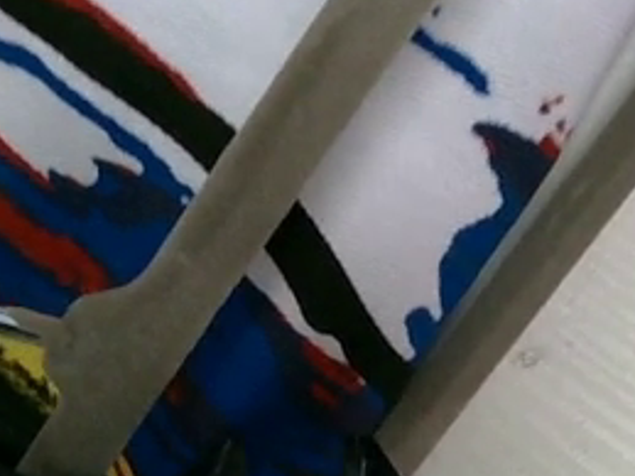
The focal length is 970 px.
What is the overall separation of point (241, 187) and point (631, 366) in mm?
73

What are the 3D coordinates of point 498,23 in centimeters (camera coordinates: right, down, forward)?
(2.6, -3.0, 14.0)

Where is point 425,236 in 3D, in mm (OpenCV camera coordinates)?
(16, 0, 144)

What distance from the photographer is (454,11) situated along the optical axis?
140mm

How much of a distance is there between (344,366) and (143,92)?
55 millimetres

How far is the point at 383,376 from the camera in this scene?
14.7 cm

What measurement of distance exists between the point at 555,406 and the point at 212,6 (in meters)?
0.085

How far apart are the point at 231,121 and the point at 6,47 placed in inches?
1.63

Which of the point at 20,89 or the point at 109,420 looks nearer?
the point at 109,420

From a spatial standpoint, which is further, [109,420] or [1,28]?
[1,28]

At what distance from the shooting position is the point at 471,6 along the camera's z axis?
14.0cm

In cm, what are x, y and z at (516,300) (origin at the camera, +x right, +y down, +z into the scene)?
(3.3, 1.1, 16.1)

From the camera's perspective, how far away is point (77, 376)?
0.419 ft

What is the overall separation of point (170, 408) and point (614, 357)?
7.2 centimetres

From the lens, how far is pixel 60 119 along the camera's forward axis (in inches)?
6.39

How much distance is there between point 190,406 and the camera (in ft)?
0.492

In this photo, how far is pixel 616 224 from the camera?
15.7 centimetres

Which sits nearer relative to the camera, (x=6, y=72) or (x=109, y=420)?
(x=109, y=420)

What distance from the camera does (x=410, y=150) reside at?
142 mm

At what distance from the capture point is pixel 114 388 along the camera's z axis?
0.128m

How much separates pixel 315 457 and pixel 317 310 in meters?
0.024
